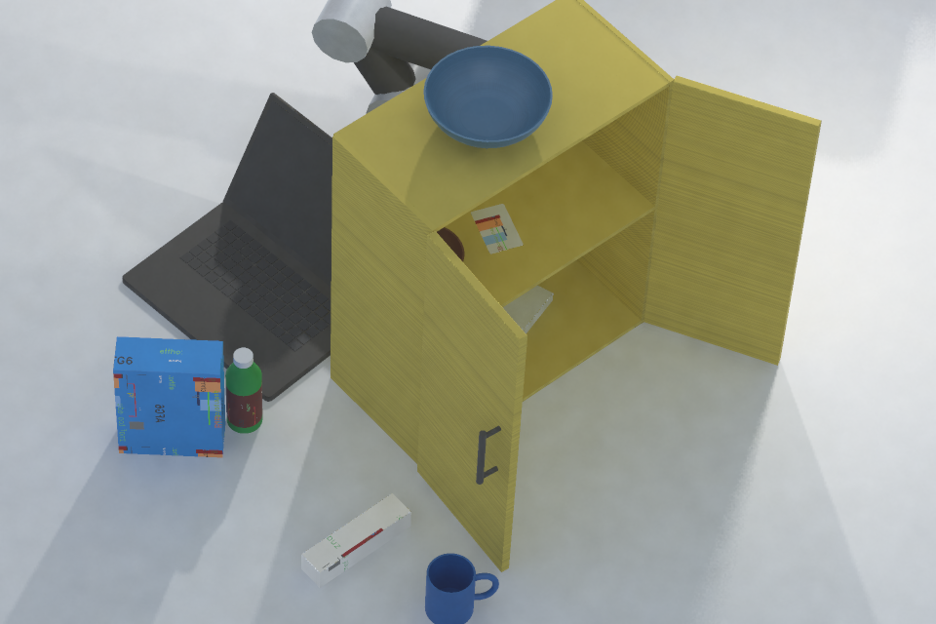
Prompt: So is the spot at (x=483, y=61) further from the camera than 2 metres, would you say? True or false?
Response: True.

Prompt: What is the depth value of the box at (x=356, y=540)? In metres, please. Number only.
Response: 5.33

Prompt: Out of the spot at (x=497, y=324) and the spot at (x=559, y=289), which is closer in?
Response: spot at (x=497, y=324)

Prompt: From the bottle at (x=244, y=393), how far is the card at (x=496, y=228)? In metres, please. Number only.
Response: 0.46

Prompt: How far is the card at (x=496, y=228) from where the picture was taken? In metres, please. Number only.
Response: 5.38

